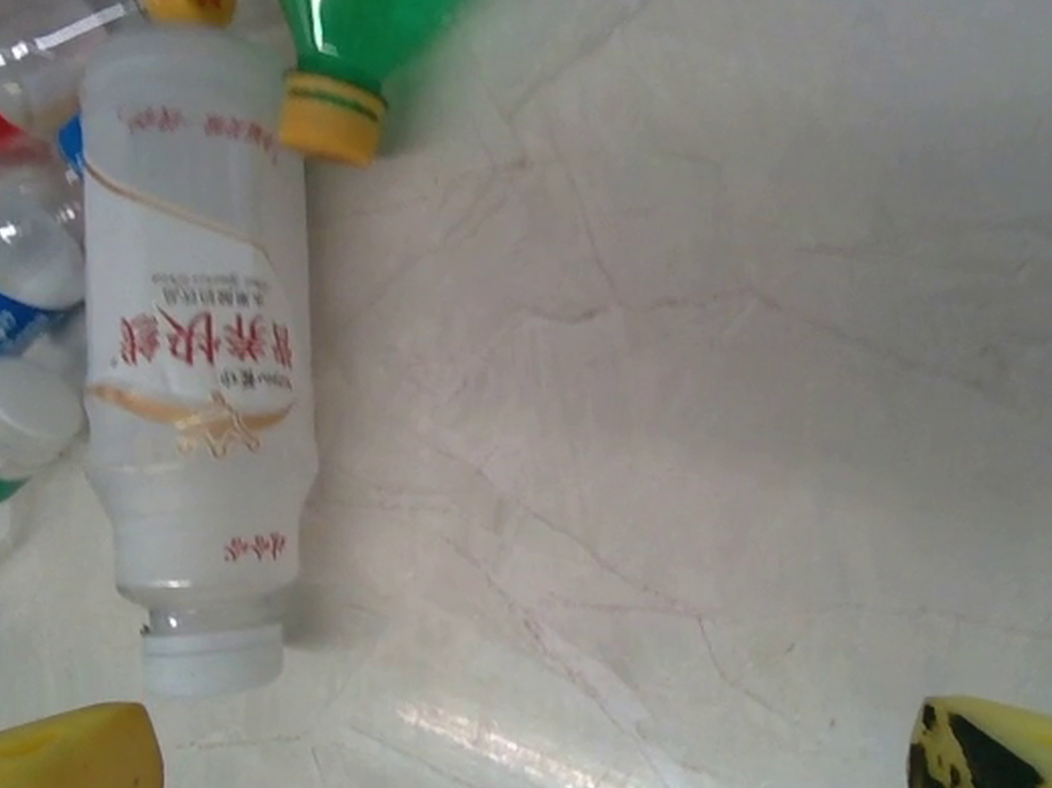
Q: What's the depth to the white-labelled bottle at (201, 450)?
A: About 21.8 centimetres
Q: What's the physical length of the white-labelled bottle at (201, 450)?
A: About 19.3 centimetres
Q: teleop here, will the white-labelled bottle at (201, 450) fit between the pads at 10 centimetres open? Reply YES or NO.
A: YES
